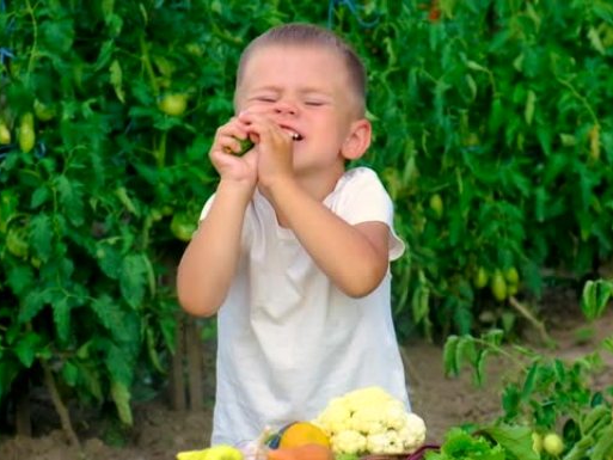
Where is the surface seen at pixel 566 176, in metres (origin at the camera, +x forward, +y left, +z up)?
(11.89, -0.85, 0.18)

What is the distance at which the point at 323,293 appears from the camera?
269 inches

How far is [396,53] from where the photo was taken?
10.8 metres

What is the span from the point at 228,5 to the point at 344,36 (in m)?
0.82

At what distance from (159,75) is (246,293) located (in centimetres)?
286

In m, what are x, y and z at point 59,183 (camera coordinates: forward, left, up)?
(9.00, 0.61, 0.12)

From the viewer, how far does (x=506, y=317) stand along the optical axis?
39.8 feet

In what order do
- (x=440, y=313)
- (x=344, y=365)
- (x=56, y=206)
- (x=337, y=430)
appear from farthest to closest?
(x=440, y=313) → (x=56, y=206) → (x=344, y=365) → (x=337, y=430)

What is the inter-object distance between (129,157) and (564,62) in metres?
2.34

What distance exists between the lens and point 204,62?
32.2 feet

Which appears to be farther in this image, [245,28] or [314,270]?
[245,28]

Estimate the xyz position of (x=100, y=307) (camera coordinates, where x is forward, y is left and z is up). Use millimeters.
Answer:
(9303, 528, -200)

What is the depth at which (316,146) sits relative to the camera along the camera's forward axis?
6637 millimetres

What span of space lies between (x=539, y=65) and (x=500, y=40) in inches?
6.5

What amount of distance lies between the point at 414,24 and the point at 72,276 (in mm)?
1817

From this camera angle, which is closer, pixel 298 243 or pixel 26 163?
pixel 298 243

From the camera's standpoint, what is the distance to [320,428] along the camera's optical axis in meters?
5.88

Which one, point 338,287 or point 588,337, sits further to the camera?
point 588,337

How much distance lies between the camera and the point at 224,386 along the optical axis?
705cm

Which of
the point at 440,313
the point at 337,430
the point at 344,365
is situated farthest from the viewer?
the point at 440,313

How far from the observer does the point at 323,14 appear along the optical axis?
10781 millimetres

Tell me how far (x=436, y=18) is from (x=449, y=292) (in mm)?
892

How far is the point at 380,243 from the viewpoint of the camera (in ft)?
22.0
